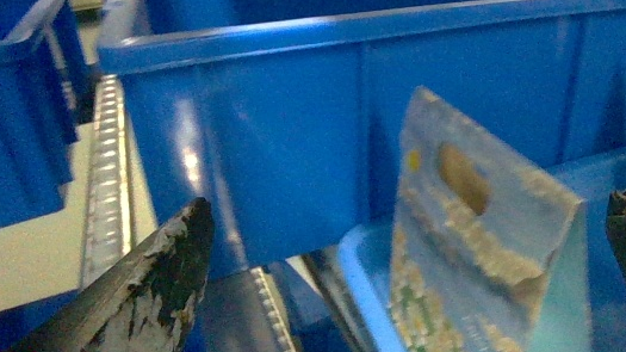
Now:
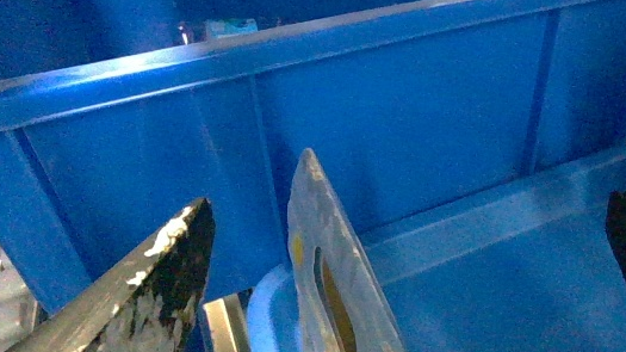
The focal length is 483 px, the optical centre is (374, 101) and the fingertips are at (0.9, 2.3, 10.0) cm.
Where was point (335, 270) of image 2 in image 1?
[462, 145]
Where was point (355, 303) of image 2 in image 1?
[487, 157]
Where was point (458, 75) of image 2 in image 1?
[511, 63]
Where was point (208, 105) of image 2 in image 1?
[330, 63]
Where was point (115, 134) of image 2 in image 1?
[264, 77]
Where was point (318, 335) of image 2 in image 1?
[439, 212]
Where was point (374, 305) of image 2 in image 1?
[505, 153]
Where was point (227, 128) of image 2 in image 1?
[340, 85]
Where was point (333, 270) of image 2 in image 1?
[460, 146]
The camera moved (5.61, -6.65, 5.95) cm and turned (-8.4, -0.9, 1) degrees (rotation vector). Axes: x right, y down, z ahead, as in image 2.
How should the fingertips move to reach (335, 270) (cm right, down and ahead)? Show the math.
Same point in image 1: (462, 145)
Lens distortion: small
Without the rotation = (462, 145) rotated by (8.4, 0.9, -1) degrees = (470, 72)
Disparity in y = 72 - 270 = -198 px
Pixels from centre = 72 - 101 = -29 px
Depth = (focal length × move down - pixels from centre × move ahead) / disparity = (483 × (-6.65) - (-29) × 5.95) / (-198) = (-3211.95 - (-172.55)) / (-198) = -3039.4 / (-198) = 15.4 cm
Right of the camera = (x - centre x) × depth / focal length = (335 - 374) × 15.4 / 483 = -1.2 cm
Down from the camera = (y - centre y) × depth / focal length = (270 - 101) × 15.4 / 483 = 5.4 cm
From the fingertips = (right, down, depth) - fingertips = (-1.2, 5.4, 15.4) - (0.9, 2.3, 10.0) = (-2.1, 3.1, 5.4) cm
Between the fingers? no
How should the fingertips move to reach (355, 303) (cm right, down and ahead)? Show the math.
Same point in image 1: (487, 157)
Lens distortion: small
Without the rotation = (487, 157) rotated by (8.4, 0.9, -1) degrees = (495, 84)
Disparity in y = 84 - 303 = -219 px
Pixels from centre = 84 - 101 = -17 px
Depth = (focal length × move down - pixels from centre × move ahead) / disparity = (483 × (-6.65) - (-17) × 5.95) / (-219) = (-3211.95 - (-101.15)) / (-219) = -3110.8 / (-219) = 14.2 cm
Right of the camera = (x - centre x) × depth / focal length = (355 - 374) × 14.2 / 483 = -0.6 cm
Down from the camera = (y - centre y) × depth / focal length = (303 - 101) × 14.2 / 483 = 5.9 cm
From the fingertips = (right, down, depth) - fingertips = (-0.6, 5.9, 14.2) - (0.9, 2.3, 10.0) = (-1.5, 3.6, 4.2) cm
Between the fingers? no
